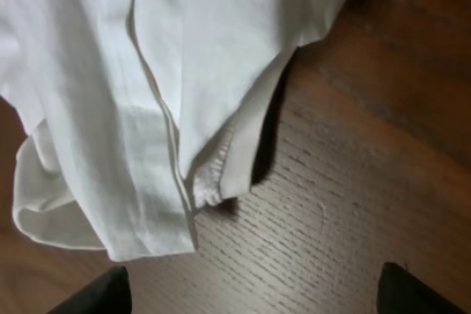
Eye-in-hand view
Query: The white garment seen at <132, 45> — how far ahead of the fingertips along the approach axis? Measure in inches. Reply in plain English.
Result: In the pointing direction, the distance still to close between the jaws and the white garment seen at <132, 45> is 3.6 in.
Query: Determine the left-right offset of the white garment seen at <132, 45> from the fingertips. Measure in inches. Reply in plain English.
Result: The arm's lateral step to align the jaws with the white garment seen at <132, 45> is 2.0 in left.
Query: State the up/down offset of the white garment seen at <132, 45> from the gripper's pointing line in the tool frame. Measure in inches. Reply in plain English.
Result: In gripper coordinates, the vertical delta from the gripper's pointing axis to the white garment seen at <132, 45> is 1.9 in up.
